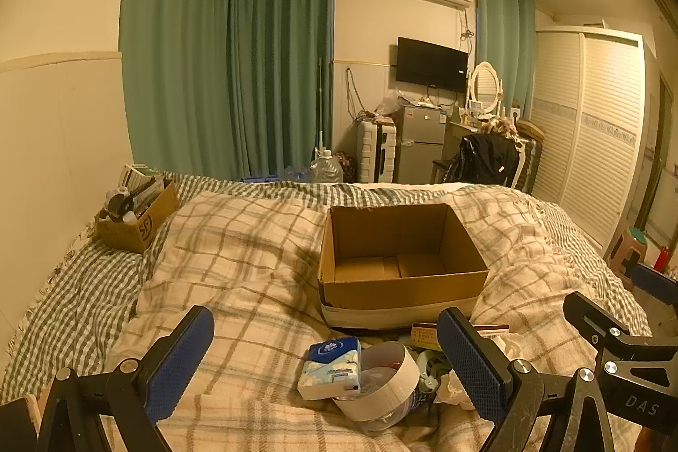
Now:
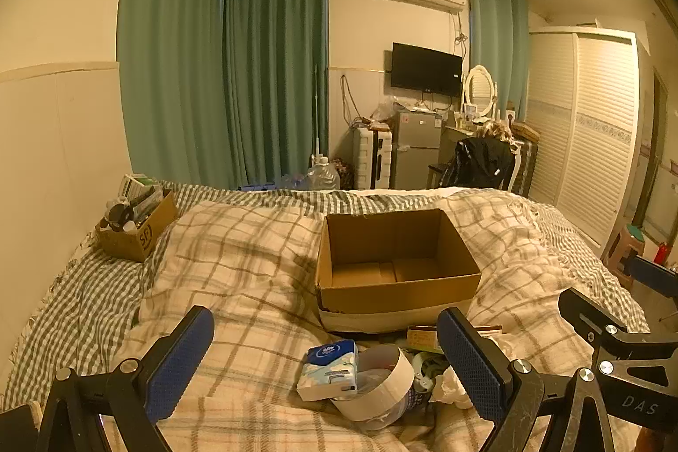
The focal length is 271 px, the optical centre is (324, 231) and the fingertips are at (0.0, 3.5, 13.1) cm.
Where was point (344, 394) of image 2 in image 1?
[346, 394]
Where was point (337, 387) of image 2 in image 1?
[339, 386]
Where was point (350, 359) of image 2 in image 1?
[353, 357]
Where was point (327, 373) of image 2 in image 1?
[330, 372]
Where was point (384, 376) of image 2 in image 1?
[388, 375]
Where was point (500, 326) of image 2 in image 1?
[506, 325]
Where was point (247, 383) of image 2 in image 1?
[246, 380]
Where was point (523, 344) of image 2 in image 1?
[529, 344]
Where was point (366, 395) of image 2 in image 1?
[370, 395]
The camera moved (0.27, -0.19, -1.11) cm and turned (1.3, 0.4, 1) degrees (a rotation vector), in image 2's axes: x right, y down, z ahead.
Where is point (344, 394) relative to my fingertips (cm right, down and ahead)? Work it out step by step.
Match in image 1: (346, 394)
Lens distortion: too large to triangulate
Estimated depth ≈ 20.5 cm
Right of the camera ≈ 1.8 cm
Down from the camera ≈ 14.2 cm
From the fingertips = (right, down, depth) - fingertips = (1.8, 14.2, 20.5) - (0.0, 3.5, 13.1) = (1.8, 10.7, 7.4) cm
If I closed now, would that point be between the fingertips? no
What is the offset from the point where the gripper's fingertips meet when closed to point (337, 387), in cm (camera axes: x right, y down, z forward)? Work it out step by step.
Match in image 1: (339, 386)
Lens distortion: too large to triangulate
Estimated depth ≈ 20.7 cm
Right of the camera ≈ 1.2 cm
Down from the camera ≈ 13.6 cm
From the fingertips = (right, down, depth) - fingertips = (1.2, 13.6, 20.7) - (0.0, 3.5, 13.1) = (1.2, 10.1, 7.6) cm
If I closed now, would that point be between the fingertips? no
